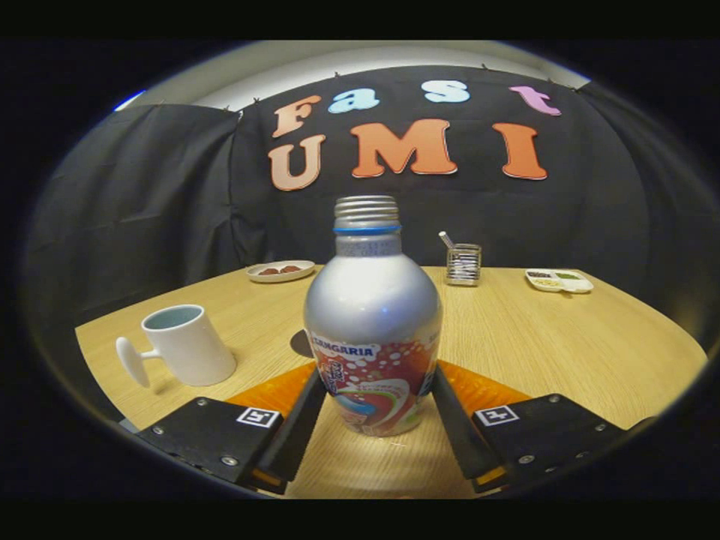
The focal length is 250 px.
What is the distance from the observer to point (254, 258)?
3.499 feet

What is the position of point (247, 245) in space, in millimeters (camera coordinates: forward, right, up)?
(1046, -517, 132)

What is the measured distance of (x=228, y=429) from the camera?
0.197 ft

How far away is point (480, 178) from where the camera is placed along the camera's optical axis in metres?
0.752

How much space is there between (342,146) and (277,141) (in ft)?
1.173

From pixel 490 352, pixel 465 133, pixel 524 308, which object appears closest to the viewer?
pixel 490 352

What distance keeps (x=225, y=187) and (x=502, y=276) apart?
1201 millimetres

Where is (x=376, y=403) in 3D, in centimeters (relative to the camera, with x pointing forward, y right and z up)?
(11.0, 0.8, -8.0)

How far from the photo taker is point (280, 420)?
0.075 metres

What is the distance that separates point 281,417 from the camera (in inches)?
3.04

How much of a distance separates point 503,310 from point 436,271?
0.333 metres

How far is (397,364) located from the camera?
9.9 centimetres

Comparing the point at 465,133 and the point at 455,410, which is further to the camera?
the point at 465,133

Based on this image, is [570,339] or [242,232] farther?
[242,232]

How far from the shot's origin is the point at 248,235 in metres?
1.050

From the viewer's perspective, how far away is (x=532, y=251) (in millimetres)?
764

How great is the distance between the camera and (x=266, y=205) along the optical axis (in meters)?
1.060

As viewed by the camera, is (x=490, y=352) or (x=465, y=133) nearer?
(x=490, y=352)

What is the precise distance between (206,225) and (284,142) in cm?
55.7

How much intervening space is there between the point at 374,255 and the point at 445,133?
903mm

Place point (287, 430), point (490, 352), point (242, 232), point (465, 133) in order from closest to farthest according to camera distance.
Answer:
point (287, 430)
point (490, 352)
point (465, 133)
point (242, 232)

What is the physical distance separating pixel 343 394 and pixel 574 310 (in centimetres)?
45.5

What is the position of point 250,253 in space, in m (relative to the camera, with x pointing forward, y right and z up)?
(1.054, -0.504, 0.093)
